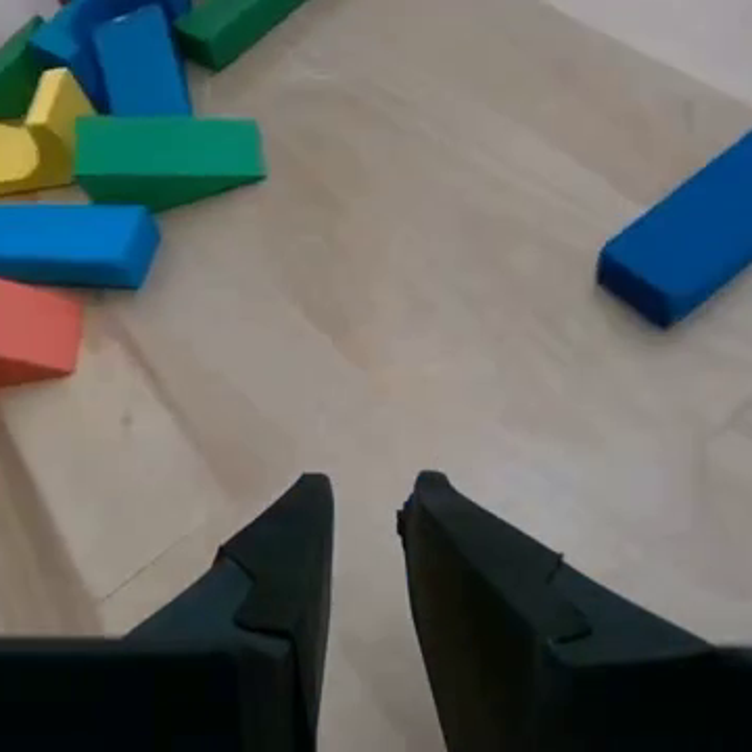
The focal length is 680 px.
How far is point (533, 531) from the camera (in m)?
0.158
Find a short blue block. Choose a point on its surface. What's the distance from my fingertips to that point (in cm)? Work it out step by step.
Where the fingertips would meet: pixel (376, 494), depth ≈ 10.9 cm
Short blue block: pixel (42, 243), depth ≈ 22.6 cm
Ahead = object depth - fingertip depth = 22.6 - 10.9 = 11.7 cm
Right of the fingertips ≈ -10.0 cm
Down from the fingertips ≈ -6.4 cm
Total distance = √(ahead² + right² + down²) = √(11.7² + (-10.0)² + (-6.4)²) = 16.7 cm
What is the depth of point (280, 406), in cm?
19.1
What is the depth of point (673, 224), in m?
0.170
